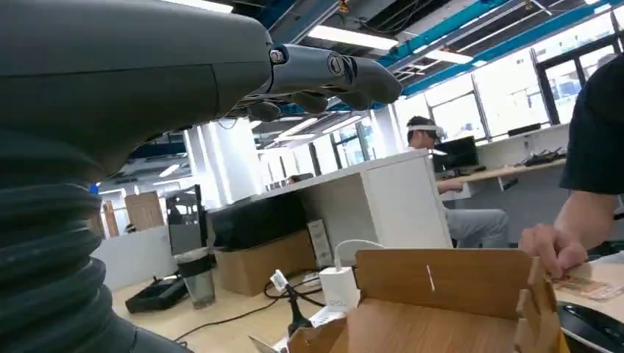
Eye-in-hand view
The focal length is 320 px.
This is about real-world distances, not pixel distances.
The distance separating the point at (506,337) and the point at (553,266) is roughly 29.0 cm.
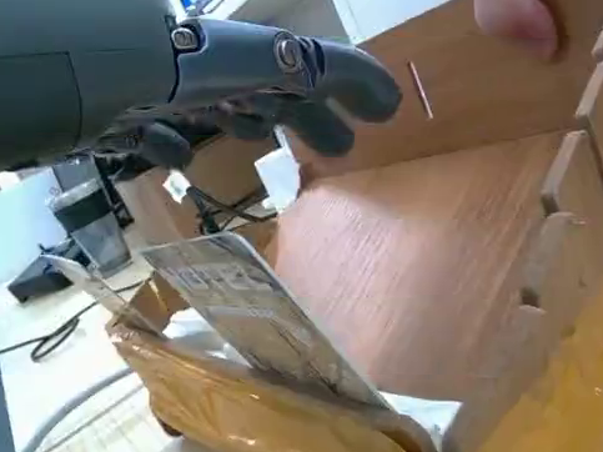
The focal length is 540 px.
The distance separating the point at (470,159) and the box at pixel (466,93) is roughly 2.9 cm.
